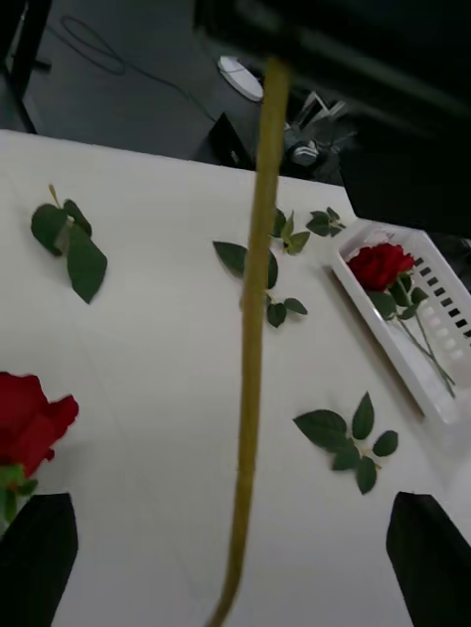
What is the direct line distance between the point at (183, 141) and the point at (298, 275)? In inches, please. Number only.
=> 75.0
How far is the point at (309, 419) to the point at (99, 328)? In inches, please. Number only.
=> 10.0
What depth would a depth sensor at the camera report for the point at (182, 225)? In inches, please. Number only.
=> 19.8
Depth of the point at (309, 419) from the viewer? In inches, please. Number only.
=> 17.7
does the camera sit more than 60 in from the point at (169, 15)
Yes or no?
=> yes
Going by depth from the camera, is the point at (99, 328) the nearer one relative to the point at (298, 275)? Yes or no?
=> yes
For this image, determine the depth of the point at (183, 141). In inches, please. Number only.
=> 87.9
